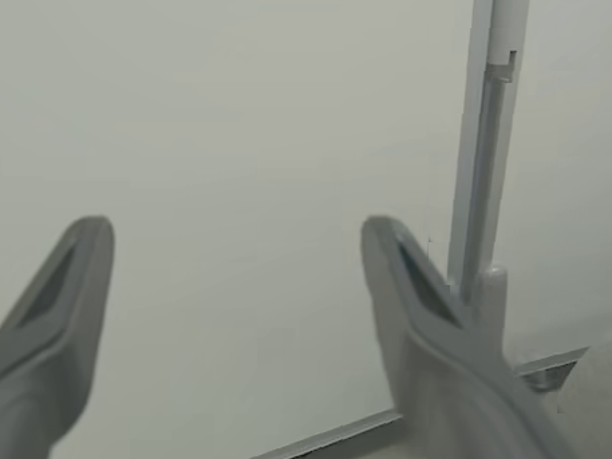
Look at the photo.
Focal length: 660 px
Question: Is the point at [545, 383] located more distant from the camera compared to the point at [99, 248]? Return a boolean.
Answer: True

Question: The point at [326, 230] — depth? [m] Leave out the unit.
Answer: 0.68

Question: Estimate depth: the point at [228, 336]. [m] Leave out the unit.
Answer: 0.66

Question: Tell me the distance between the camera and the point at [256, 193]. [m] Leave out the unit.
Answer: 0.62

